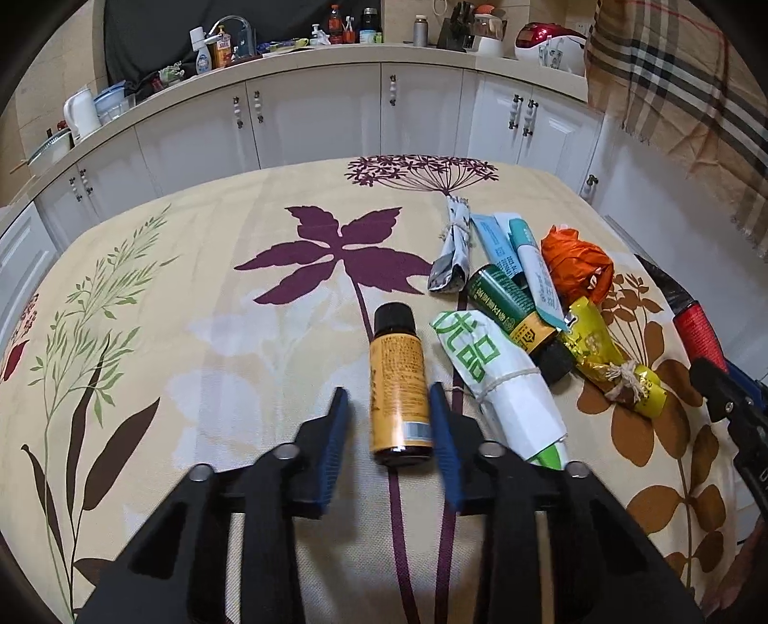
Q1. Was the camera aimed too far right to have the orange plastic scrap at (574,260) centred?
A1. no

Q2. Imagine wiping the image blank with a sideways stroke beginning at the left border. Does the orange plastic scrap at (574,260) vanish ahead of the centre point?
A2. no

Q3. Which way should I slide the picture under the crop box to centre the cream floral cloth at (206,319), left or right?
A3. right

